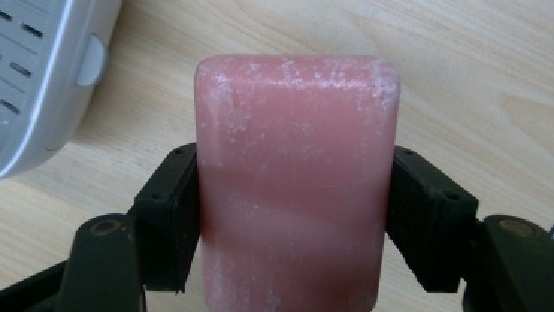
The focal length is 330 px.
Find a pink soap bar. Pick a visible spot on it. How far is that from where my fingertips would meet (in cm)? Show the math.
Where the fingertips would meet: pixel (287, 165), depth: about 11.2 cm
Pink soap bar: pixel (296, 112), depth: about 7.7 cm
Forward = object depth - fingertip depth = 7.7 - 11.2 = -3.5 cm
Right of the fingertips: about -0.1 cm
Down from the fingertips: about -1.4 cm
Distance = sqrt(forward^2 + right^2 + down^2) = sqrt((-3.5)^2 + (-0.1)^2 + (-1.4)^2) = 3.8 cm
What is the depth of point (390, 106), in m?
0.08
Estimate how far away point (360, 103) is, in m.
0.08
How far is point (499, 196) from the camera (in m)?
0.17
